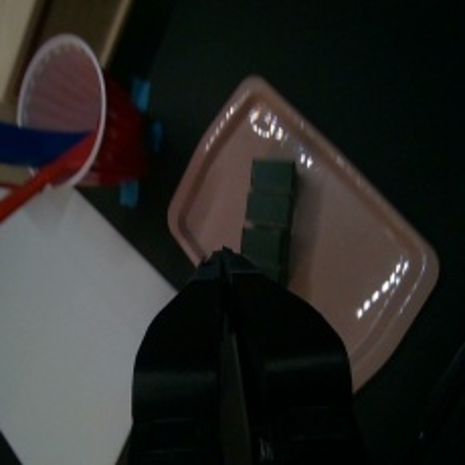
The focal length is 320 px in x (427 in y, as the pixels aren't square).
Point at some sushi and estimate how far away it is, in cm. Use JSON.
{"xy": [271, 203], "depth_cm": 25.6}
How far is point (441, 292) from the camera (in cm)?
23.8
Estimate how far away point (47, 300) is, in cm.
37.9
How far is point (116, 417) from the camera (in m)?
0.340
